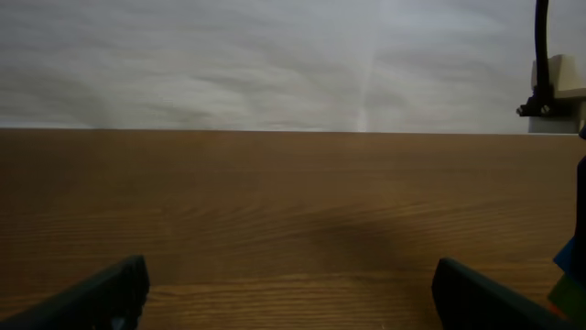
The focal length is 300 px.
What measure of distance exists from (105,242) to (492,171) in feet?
2.119

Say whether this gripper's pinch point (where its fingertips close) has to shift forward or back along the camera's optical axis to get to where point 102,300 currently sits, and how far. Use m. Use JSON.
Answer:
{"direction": "back", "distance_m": 0.018}

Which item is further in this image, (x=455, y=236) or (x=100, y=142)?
(x=100, y=142)

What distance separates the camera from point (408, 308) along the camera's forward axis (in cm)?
28.8

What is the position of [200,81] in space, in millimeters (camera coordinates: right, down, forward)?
(-170, -168, 589)

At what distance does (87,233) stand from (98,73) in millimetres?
348

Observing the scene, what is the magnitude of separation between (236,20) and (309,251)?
1.420ft

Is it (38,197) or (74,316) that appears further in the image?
(38,197)

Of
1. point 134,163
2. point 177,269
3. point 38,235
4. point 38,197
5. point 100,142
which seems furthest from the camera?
point 100,142

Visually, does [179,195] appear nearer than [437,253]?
No

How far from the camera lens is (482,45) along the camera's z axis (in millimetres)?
622

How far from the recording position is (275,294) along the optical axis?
294mm

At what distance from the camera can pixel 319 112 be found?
0.652m

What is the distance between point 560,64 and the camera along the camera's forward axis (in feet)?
0.660

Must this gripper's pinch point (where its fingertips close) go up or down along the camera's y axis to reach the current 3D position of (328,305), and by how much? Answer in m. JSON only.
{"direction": "down", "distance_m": 0.100}

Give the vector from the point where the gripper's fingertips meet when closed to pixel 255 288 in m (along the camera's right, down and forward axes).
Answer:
(-0.031, 0.088, 0.203)

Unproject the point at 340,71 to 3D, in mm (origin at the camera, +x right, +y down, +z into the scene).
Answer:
(111, -195, 613)

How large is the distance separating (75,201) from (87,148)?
6.68 inches

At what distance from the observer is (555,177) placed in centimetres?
55.7

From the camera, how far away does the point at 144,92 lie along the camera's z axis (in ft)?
1.915

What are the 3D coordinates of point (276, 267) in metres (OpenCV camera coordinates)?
(-0.010, 0.111, 0.325)

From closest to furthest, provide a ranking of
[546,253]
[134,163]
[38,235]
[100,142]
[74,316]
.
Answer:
[74,316] → [38,235] → [546,253] → [134,163] → [100,142]

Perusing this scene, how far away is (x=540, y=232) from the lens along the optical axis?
16.12 inches

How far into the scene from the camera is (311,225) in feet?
1.279

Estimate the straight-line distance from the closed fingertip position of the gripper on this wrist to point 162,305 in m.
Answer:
0.235

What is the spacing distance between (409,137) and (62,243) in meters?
0.660

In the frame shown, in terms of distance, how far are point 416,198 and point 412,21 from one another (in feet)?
1.178
